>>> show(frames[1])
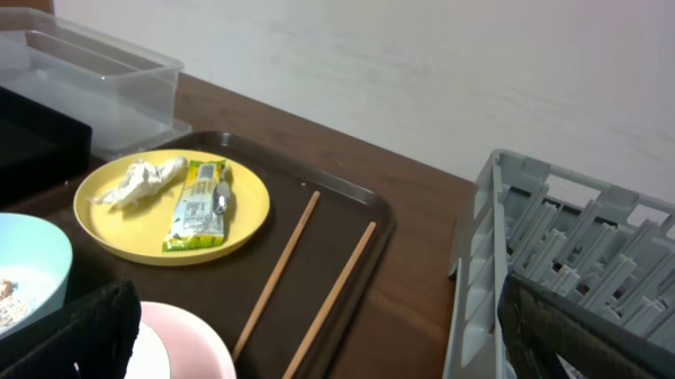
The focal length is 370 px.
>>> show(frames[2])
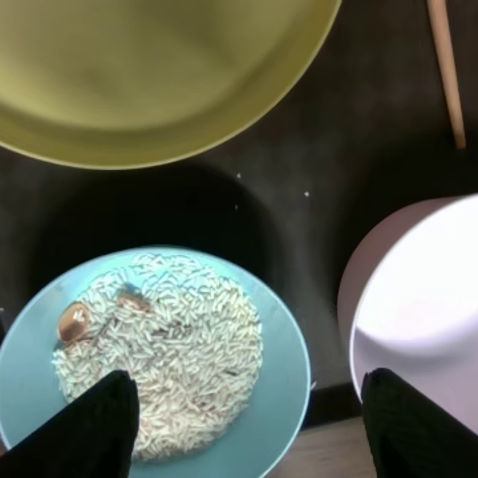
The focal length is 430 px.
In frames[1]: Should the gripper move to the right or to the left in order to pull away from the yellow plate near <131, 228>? Right.
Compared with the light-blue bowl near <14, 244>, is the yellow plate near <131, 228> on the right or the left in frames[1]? Right.
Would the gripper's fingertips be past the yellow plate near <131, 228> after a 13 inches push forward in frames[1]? Yes.
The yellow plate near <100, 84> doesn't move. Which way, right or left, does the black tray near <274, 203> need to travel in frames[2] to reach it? Left.
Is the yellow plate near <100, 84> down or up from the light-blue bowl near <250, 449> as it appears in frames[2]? Up.
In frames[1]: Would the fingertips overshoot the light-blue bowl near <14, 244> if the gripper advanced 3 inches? No.
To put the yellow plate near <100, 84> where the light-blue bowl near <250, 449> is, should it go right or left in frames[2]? Right.
